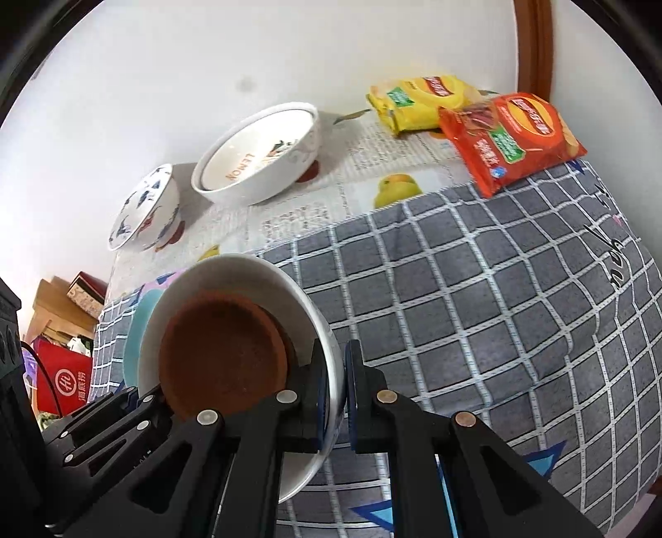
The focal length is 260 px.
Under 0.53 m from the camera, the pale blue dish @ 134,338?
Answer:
Yes.
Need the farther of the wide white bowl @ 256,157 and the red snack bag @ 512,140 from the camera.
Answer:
wide white bowl
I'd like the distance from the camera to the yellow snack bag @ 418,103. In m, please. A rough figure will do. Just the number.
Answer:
0.26
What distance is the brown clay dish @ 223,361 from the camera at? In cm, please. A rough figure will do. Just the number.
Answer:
12
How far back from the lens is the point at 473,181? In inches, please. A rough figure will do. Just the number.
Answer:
9
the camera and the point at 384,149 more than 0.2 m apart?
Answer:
Yes.
